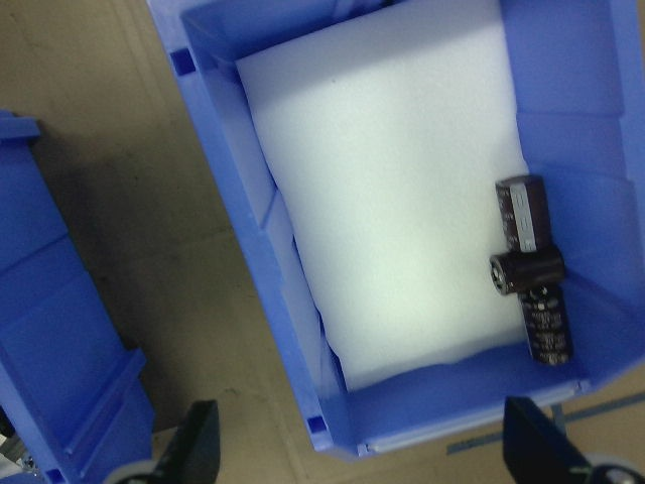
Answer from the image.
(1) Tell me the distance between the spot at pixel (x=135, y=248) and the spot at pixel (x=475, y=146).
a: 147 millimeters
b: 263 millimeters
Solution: b
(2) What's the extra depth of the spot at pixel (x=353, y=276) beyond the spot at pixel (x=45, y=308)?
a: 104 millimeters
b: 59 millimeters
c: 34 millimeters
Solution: b
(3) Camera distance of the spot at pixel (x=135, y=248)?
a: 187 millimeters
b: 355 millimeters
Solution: b
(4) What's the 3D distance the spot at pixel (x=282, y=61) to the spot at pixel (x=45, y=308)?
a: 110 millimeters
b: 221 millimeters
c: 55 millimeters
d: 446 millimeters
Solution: b
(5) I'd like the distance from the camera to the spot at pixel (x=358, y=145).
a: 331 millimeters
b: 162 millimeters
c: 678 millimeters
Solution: a
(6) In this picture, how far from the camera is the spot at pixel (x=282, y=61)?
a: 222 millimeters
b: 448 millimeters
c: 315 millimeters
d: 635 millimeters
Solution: c
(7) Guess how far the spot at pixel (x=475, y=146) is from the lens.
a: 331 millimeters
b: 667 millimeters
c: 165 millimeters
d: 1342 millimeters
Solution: a
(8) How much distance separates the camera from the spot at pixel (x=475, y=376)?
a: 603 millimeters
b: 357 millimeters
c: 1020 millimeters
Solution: b
